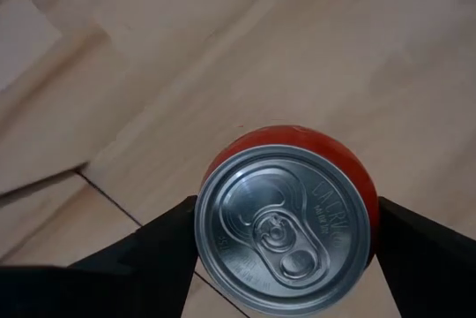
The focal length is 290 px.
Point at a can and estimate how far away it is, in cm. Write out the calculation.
Pixel: (287, 208)
Opposite edges: (197, 205), (375, 236)
Apparent size = √((375 - 197)² + (236 - 205)²) = 181 px
True size ≈ 5.6 cm
Distance = focal length × true size / apparent size = 290 × 5.6 / 181 = 9.0 cm
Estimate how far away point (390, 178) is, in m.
0.234
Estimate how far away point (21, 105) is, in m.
0.222
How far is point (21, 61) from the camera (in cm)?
21.7
